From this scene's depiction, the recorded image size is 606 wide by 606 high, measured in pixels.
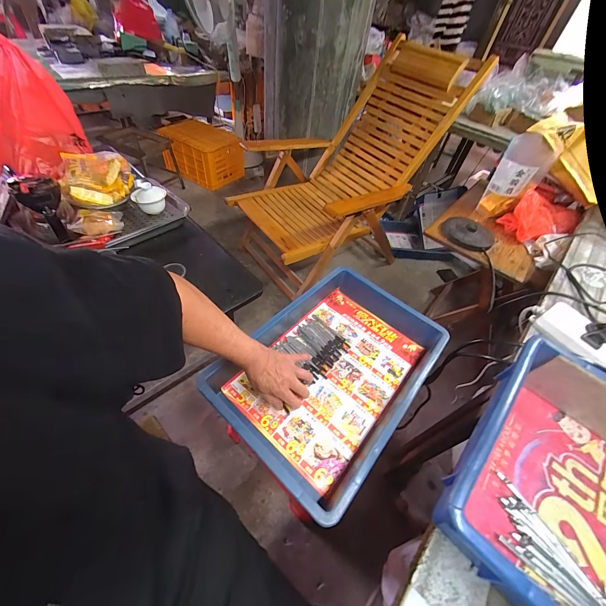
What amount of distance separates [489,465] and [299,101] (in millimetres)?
1455

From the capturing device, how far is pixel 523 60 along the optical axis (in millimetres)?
1146

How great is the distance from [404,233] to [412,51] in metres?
0.870

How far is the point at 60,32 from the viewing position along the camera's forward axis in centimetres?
150.4

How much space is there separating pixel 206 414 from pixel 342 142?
129.6 cm

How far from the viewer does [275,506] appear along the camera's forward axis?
2.598 ft

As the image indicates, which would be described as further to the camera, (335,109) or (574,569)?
(335,109)

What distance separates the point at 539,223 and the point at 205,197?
1.677 meters

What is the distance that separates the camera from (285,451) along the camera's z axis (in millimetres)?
467

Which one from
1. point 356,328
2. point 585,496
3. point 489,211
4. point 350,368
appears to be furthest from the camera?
point 489,211

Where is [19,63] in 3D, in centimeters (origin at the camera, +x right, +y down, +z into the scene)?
(-61.2, -51.8, 58.0)

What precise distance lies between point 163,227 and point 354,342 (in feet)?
1.853

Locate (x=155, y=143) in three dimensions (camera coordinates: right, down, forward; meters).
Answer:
(-0.814, -0.879, 1.495)

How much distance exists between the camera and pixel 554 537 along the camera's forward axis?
0.942 ft

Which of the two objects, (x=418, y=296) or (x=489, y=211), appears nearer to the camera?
(x=489, y=211)

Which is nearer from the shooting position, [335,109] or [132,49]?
[335,109]

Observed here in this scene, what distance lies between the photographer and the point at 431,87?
1.017 m

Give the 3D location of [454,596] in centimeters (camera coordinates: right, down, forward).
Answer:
(14.1, 27.2, 25.9)

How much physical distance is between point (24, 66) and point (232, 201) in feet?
2.206

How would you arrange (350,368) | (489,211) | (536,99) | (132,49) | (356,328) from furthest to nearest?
(132,49) > (536,99) > (489,211) > (356,328) > (350,368)

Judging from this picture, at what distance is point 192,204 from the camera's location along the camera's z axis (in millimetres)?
1753

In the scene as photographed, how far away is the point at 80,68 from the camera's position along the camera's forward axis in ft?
4.471

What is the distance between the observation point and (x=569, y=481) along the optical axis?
0.325 m
